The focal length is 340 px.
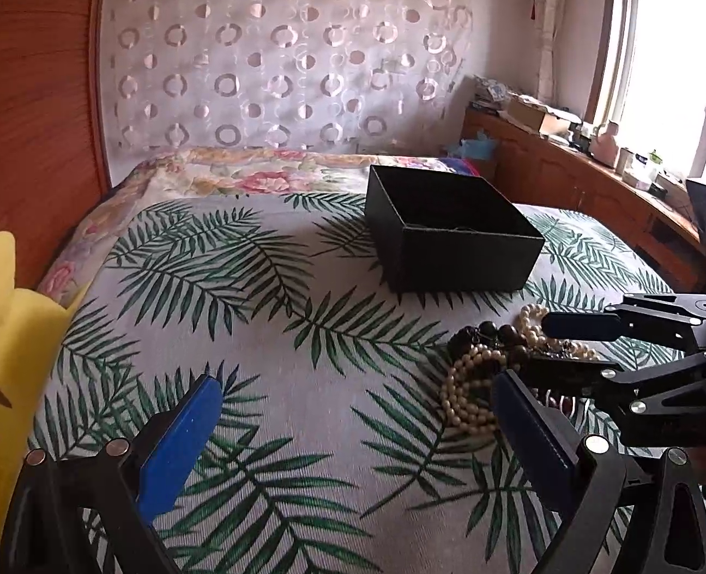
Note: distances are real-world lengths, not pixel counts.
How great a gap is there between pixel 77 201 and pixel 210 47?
4.223 ft

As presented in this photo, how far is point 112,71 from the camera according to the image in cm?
130.2

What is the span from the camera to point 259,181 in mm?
1110

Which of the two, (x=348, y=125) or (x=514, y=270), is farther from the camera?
(x=348, y=125)

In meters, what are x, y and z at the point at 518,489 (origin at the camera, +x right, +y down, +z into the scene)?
(0.087, 0.108, 0.139)

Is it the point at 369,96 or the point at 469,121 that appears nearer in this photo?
the point at 369,96

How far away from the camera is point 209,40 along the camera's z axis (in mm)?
1404

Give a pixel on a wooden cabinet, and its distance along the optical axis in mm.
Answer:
(575, 171), 1278 mm

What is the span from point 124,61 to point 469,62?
7.272ft

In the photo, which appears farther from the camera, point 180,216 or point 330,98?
point 330,98

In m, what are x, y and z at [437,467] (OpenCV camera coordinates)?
(0.043, 0.092, 0.149)

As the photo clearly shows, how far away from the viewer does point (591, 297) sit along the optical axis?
0.28 metres

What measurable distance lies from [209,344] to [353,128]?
207.7cm

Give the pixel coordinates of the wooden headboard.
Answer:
(20,72)

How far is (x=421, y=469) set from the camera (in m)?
0.15

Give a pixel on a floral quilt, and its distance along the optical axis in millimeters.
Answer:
(259, 176), 1148 millimeters

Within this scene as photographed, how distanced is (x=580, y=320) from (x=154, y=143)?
2.25 meters

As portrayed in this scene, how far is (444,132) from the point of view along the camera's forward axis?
2.08m

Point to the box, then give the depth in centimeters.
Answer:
(445, 236), 22.4 centimeters

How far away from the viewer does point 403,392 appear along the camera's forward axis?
0.610ft

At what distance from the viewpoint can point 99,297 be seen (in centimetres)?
20.9
